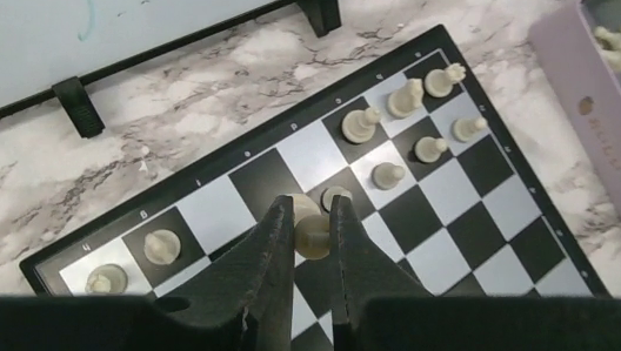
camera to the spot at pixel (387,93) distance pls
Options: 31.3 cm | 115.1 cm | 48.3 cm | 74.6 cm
31.3 cm

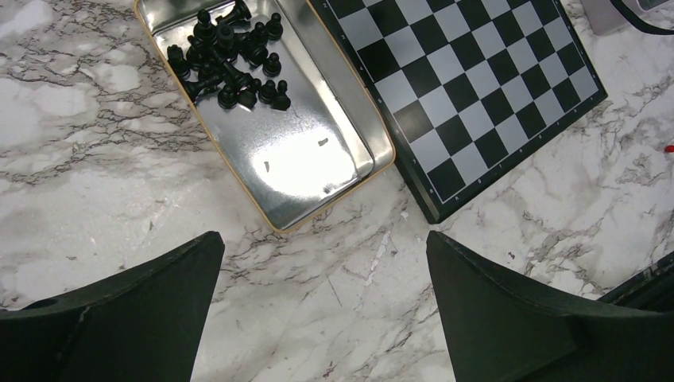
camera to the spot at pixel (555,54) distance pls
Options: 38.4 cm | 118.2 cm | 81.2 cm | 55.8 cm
38.4 cm

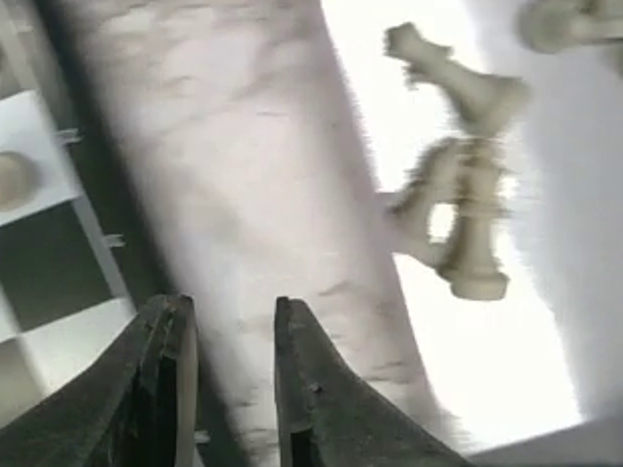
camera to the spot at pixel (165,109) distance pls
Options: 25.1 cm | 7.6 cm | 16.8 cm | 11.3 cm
25.1 cm

